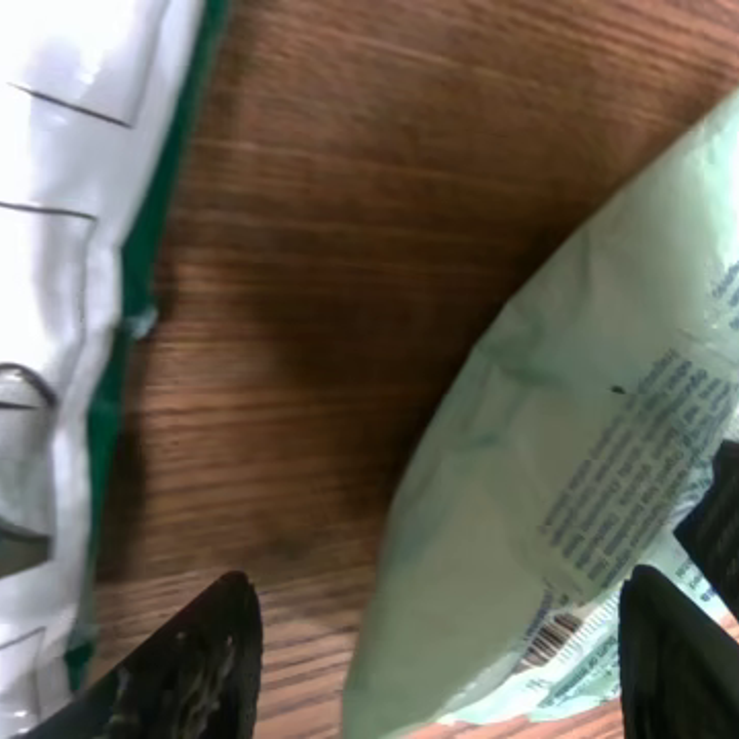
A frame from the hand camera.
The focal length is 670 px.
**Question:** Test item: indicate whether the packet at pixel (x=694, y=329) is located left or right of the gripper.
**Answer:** right

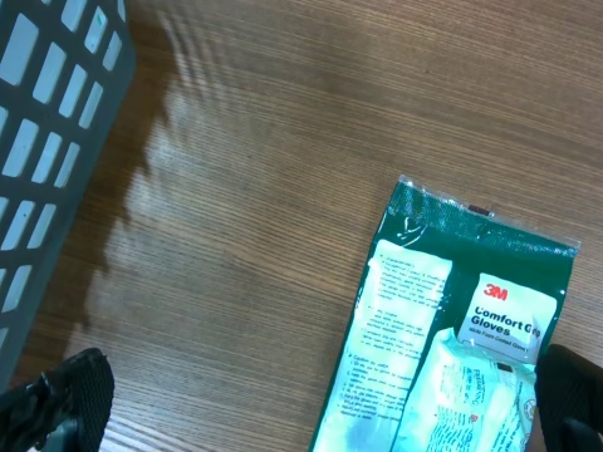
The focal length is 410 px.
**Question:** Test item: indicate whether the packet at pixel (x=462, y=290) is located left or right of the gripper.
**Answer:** right

